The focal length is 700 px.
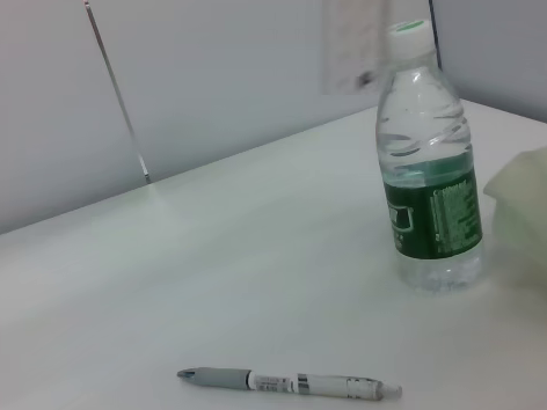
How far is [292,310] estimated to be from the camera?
20.25 inches

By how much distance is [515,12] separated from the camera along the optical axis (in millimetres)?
762

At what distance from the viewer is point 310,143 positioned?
0.865 m

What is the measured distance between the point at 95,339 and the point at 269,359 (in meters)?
0.158

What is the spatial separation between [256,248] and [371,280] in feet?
0.441

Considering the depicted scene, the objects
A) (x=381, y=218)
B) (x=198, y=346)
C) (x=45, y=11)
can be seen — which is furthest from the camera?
(x=45, y=11)

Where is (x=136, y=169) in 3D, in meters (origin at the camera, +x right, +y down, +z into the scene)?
(-0.171, -0.044, 0.873)

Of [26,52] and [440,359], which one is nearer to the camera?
[440,359]

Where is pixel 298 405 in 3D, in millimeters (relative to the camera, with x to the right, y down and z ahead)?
(15, 119, 414)

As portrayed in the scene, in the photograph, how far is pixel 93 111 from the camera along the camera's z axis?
0.832 metres

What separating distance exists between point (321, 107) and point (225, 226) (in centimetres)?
29.6

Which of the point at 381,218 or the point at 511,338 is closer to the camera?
the point at 511,338

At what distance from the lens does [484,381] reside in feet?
1.301

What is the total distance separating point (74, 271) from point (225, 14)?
1.184 feet

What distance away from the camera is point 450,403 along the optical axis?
38.7 cm

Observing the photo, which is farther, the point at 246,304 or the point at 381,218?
the point at 381,218

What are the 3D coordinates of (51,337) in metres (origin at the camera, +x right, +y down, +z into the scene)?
(-0.181, 0.108, 0.566)

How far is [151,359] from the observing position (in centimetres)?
50.0

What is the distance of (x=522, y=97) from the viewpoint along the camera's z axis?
0.800 m

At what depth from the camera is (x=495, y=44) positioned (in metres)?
0.815

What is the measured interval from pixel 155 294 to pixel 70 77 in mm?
341

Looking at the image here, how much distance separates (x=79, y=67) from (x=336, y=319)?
48.0 cm

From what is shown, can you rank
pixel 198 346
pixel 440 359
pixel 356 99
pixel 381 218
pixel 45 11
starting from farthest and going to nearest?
1. pixel 356 99
2. pixel 45 11
3. pixel 381 218
4. pixel 198 346
5. pixel 440 359
